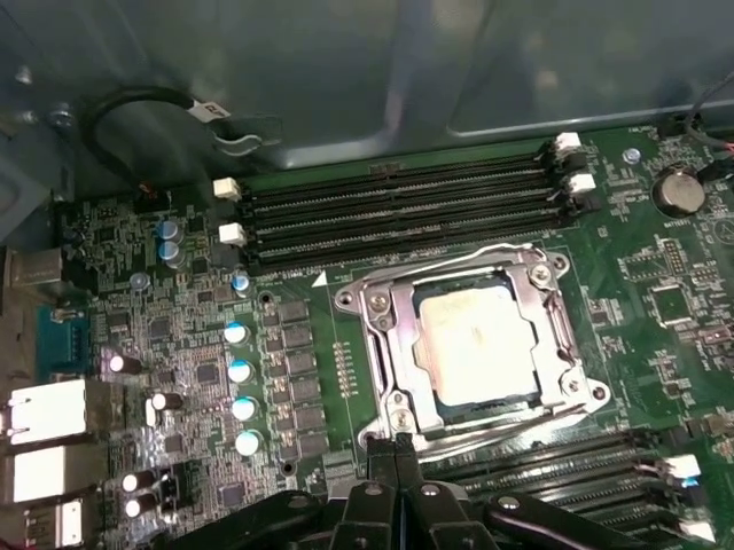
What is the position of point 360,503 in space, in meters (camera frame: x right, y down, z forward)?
(-0.001, 0.050, 0.102)

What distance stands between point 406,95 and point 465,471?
0.144m

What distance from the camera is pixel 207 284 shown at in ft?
0.609

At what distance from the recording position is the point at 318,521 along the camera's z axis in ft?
0.334

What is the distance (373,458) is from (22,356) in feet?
0.409

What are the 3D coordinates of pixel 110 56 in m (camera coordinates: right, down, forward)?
(-0.074, -0.065, 0.131)

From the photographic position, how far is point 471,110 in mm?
189

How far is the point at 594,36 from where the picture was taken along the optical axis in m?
0.159

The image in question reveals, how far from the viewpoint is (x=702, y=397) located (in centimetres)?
18.6

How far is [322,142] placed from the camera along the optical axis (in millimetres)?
197

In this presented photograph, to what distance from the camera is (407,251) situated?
19.4cm

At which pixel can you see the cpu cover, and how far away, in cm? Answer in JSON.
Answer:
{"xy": [385, 301], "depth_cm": 18.3}

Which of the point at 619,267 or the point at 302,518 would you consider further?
the point at 619,267

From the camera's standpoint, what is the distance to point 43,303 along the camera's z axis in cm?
17.0

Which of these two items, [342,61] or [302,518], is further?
[342,61]

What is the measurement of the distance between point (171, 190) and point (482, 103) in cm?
13.7

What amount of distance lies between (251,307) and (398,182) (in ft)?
0.271

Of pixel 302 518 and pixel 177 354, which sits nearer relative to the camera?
pixel 302 518
